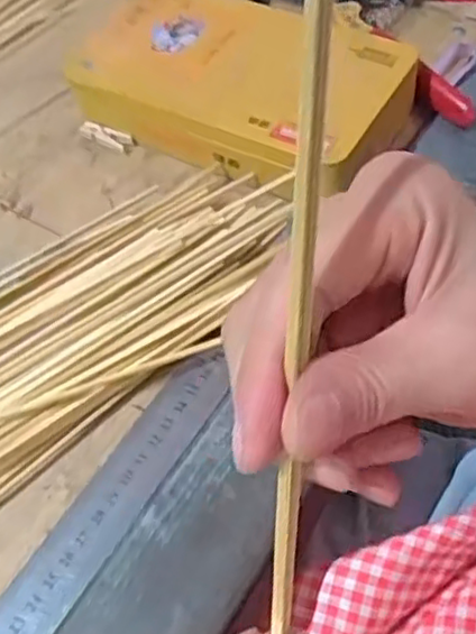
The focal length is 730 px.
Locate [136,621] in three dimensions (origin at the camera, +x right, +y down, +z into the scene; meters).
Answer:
(-0.039, 0.117, 0.288)

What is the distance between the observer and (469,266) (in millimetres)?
178

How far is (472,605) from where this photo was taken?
1.031 feet

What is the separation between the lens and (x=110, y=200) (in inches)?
16.54

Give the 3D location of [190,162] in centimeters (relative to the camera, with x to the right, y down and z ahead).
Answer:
(-2.7, -8.9, 42.2)

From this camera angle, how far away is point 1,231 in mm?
418

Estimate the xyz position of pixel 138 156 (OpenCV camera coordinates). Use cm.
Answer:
(-5.8, -9.5, 43.5)

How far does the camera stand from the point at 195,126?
15.57 inches

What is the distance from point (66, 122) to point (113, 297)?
0.156 m

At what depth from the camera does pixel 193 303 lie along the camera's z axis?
0.352m

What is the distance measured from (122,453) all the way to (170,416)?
2.6cm

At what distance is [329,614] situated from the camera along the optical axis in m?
0.323

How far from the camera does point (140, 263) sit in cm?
36.5

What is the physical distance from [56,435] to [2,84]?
272 mm

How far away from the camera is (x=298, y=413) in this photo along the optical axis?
15.4 centimetres

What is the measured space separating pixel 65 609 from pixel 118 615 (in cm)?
2.3

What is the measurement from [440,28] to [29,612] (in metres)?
0.409
